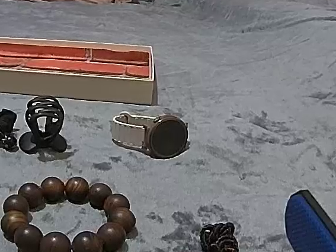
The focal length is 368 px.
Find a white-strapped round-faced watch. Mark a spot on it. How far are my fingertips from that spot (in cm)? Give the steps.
Where the fingertips would meet: at (134, 194), depth ≈ 12.9 cm
White-strapped round-faced watch: at (151, 133), depth ≈ 35.2 cm
Forward = object depth - fingertip depth = 35.2 - 12.9 = 22.3 cm
Right of the fingertips ≈ 1.9 cm
Down from the fingertips ≈ 0.3 cm
Distance = √(forward² + right² + down²) = √(22.3² + 1.9² + 0.3²) = 22.4 cm
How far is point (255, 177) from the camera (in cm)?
32.8
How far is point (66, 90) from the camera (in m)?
0.49
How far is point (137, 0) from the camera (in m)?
1.92
